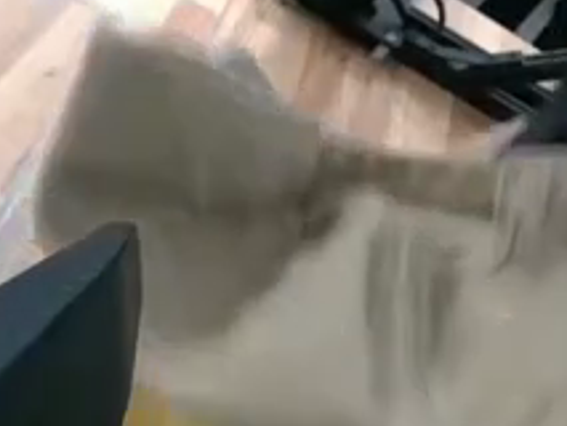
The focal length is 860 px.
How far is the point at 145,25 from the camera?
2.143ft

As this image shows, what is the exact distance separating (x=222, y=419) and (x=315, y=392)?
0.020 m

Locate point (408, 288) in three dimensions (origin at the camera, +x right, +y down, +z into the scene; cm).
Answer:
(3.1, 1.8, 21.3)

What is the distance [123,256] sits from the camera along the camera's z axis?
0.325 ft

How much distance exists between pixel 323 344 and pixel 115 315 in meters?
0.106

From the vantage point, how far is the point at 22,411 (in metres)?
0.075

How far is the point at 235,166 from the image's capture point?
22.0 centimetres

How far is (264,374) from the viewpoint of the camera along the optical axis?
0.627 ft

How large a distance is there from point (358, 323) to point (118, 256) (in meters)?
0.113

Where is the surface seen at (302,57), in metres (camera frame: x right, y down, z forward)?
(0.017, -0.133, 0.726)

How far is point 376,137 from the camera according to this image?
70.3cm

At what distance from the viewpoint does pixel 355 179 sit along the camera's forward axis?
23.5cm

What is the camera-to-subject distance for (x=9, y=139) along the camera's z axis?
1.724 feet

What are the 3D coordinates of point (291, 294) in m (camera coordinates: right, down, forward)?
(0.002, 0.019, 0.209)

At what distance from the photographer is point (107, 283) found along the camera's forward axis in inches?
3.65

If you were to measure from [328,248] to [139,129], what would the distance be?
0.055 meters
